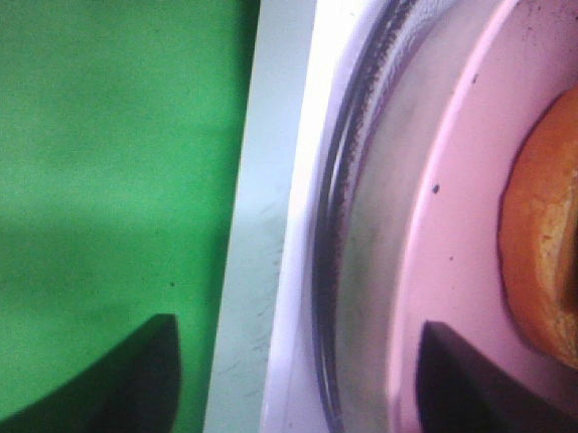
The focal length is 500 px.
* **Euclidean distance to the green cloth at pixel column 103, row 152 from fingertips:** 7.7cm
